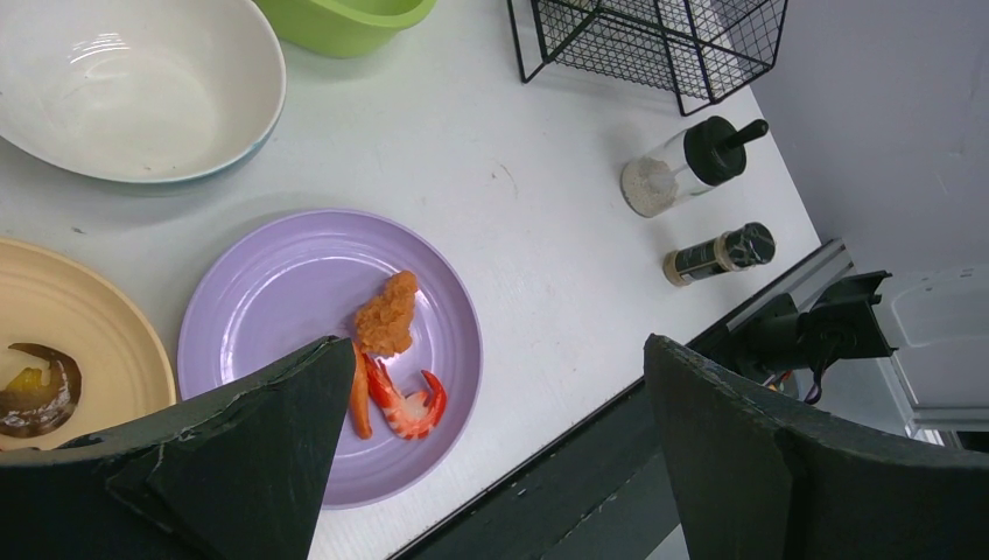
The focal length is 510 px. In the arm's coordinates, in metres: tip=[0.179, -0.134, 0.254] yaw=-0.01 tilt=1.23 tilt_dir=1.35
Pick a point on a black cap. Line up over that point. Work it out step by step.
Black cap: at (712, 140)
Going straight down, the gripper lands at: (323, 398)
Gap right in the image ≈ 0.287 m
Gap up in the image ≈ 0.230 m
Image right, in the arm's axes = (cos(yaw), sin(yaw)) = (cos(-0.01), sin(-0.01)) = (1.000, -0.010)
Image up, in the arm's axes = (-sin(yaw), cos(yaw)) = (0.010, 1.000)
Move = gap right * image right + gap up * image up = 0.287 * (1.000, -0.010) + 0.230 * (0.010, 1.000) = (0.289, 0.227) m
Goal = tip + move = (0.179, -0.134) + (0.289, 0.227) = (0.468, 0.093) m
Length of the move = sqrt(0.289^2 + 0.227^2) = 0.367 m
Already lined up (within 0.02 m)? 0.367 >= 0.02, so no
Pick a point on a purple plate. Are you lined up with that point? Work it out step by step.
Purple plate: at (282, 291)
Going straight down, the gripper lands at: (323, 398)
Gap right in the image ≈ -0.036 m
Gap up in the image ≈ 0.069 m
Image right, in the arm's axes = (cos(yaw), sin(yaw)) = (cos(-0.01), sin(-0.01)) = (1.000, -0.010)
Image up, in the arm's axes = (-sin(yaw), cos(yaw)) = (0.010, 1.000)
Move = gap right * image right + gap up * image up = -0.036 * (1.000, -0.010) + 0.069 * (0.010, 1.000) = (-0.035, 0.069) m
Goal = tip + move = (0.179, -0.134) + (-0.035, 0.069) = (0.144, -0.065) m
Length of the move = sqrt((-0.035)^2 + 0.069^2) = 0.077 m
Lined up (within 0.02 m)? 0.077 >= 0.02, so no
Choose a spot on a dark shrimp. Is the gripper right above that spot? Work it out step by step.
Dark shrimp: at (35, 411)
Going straight down, the gripper lands at: (323, 398)
Gap right in the image ≈ -0.147 m
Gap up in the image ≈ -0.013 m
Image right, in the arm's axes = (cos(yaw), sin(yaw)) = (cos(-0.01), sin(-0.01)) = (1.000, -0.010)
Image up, in the arm's axes = (-sin(yaw), cos(yaw)) = (0.010, 1.000)
Move = gap right * image right + gap up * image up = -0.147 * (1.000, -0.010) + (-0.013) * (0.010, 1.000) = (-0.147, -0.012) m
Goal = tip + move = (0.179, -0.134) + (-0.147, -0.012) = (0.032, -0.146) m
Length of the move = sqrt((-0.147)^2 + (-0.012)^2) = 0.147 m
Lined up (within 0.02 m)? 0.147 >= 0.02, so no
